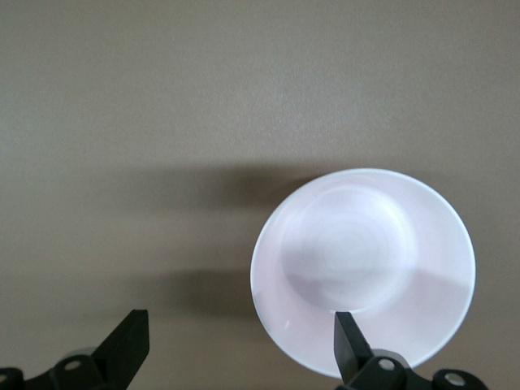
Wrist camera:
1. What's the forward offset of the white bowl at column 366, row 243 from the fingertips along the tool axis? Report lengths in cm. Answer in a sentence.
Along the tool axis, the white bowl at column 366, row 243 sits beyond the tool tip by 5.0cm.
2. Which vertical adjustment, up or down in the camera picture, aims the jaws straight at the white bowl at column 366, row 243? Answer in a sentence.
As shown by the wrist cam, the gripper reaches the white bowl at column 366, row 243 in aim by moving up.
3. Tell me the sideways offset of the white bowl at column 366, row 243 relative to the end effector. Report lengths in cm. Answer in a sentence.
The sideways correction needed to align the end effector with the white bowl at column 366, row 243 is 8.0cm right.
